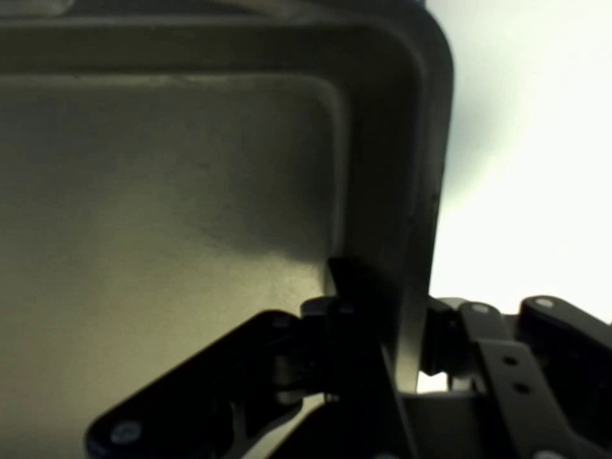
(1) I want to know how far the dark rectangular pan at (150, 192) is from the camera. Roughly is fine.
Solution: 17 centimeters
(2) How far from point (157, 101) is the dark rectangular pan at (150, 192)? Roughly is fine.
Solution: 3 centimeters
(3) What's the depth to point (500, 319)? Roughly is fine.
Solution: 12 centimeters
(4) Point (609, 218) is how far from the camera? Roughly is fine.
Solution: 23 centimeters
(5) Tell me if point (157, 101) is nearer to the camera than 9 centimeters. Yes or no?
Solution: no
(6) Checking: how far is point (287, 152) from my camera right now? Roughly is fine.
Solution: 17 centimeters
